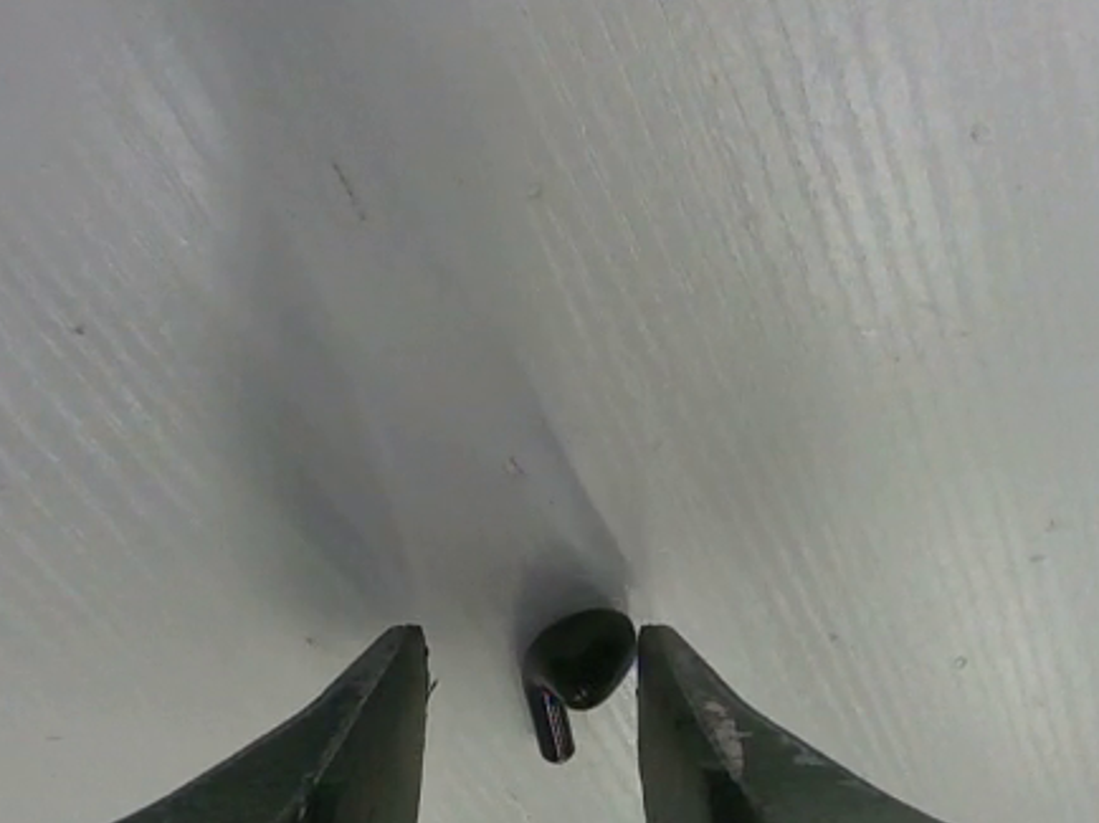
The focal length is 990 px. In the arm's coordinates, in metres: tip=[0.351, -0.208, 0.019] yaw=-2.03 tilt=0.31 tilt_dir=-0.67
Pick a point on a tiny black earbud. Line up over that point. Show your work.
Tiny black earbud: pixel (573, 664)
Spot straight below the gripper: (524, 619)
Offset right in the image ≈ 0.008 m
Offset up in the image ≈ -0.004 m
Image right, in the arm's axes = (cos(yaw), sin(yaw)) = (cos(-2.03), sin(-2.03)) = (-0.443, -0.896)
Image up, in the arm's axes = (-sin(yaw), cos(yaw)) = (0.896, -0.443)
Move = offset right × image right + offset up × image up = 0.008 × (-0.443, -0.896) + (-0.004) × (0.896, -0.443) = (-0.007, -0.005) m
New position = tip + move = (0.351, -0.208) + (-0.007, -0.005) = (0.344, -0.213) m
Length of the move = √((-0.007)² + (-0.005)²) = 0.009 m
Lined up to begin with (within 0.02 m)? 0.009 < 0.02, so yes
